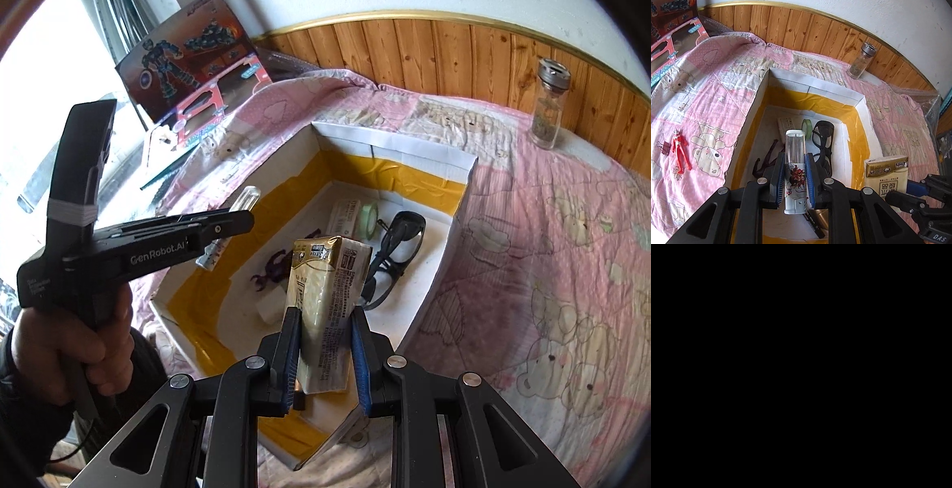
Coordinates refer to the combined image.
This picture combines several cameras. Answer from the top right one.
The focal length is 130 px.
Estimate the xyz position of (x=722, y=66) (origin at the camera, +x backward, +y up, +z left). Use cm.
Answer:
(-38.7, 21.1, 29.2)

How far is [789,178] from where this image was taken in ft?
0.34

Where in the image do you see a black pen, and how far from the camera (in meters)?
(813, 221), 0.193 meters

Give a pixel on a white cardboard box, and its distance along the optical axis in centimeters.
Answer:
[816, 85], 26.3 centimeters

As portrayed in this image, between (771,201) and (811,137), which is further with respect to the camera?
(811,137)

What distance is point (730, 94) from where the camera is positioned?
12.83 inches

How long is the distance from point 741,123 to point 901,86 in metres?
0.90

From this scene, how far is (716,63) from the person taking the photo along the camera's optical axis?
1.245ft

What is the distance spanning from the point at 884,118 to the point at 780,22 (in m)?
0.62

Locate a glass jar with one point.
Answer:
(861,62)

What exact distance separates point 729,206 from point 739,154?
103mm

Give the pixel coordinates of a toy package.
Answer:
[658,32]

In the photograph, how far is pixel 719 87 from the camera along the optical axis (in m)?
0.33

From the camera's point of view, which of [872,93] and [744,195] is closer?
[744,195]

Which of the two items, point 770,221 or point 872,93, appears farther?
point 872,93

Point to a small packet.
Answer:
(788, 123)

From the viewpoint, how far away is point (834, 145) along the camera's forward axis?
0.32 m

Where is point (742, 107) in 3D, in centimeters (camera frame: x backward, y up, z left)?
(-31.2, 3.7, 15.3)

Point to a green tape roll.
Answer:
(807, 127)

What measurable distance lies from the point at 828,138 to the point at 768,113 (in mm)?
157

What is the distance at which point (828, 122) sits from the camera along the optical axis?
12.73 inches

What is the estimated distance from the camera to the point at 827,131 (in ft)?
1.01

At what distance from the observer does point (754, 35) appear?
0.49 meters
